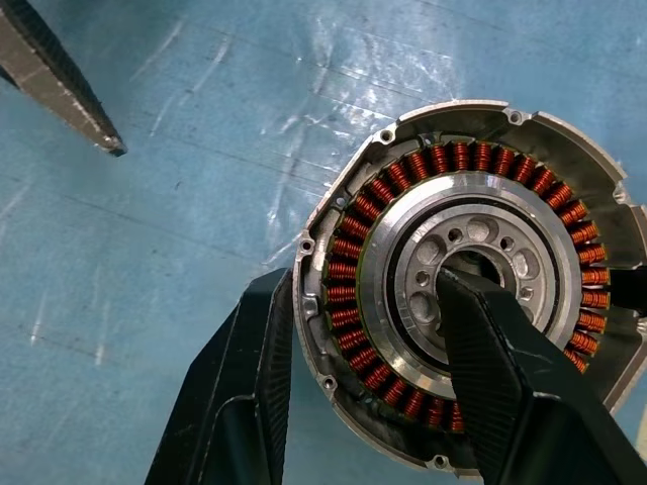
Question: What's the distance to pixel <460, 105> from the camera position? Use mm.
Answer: 108 mm.

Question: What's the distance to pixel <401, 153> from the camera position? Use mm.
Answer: 111 mm.

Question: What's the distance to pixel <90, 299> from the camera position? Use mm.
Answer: 132 mm.

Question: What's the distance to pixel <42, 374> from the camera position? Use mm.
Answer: 129 mm.

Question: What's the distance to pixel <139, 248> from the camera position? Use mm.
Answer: 134 mm.

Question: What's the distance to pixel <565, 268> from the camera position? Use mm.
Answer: 105 mm.

